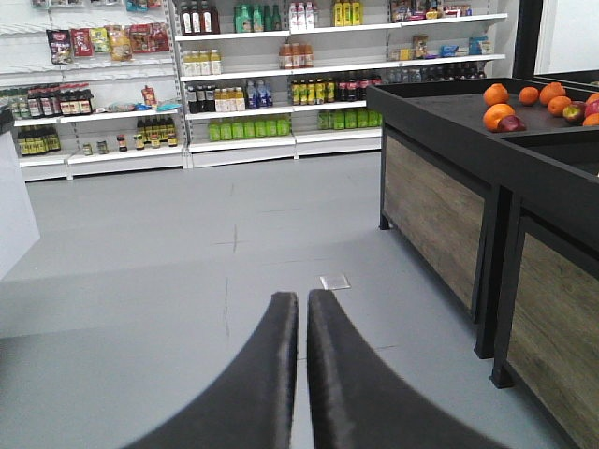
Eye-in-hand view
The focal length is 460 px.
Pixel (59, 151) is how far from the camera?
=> ~4.06 meters
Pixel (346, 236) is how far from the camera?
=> ~2.51 meters
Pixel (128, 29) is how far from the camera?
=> ~3.85 meters
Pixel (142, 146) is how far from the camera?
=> ~3.95 meters
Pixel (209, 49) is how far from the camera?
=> ~4.01 meters
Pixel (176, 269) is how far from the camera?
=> ~2.25 meters
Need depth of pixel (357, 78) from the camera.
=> ~4.14 meters
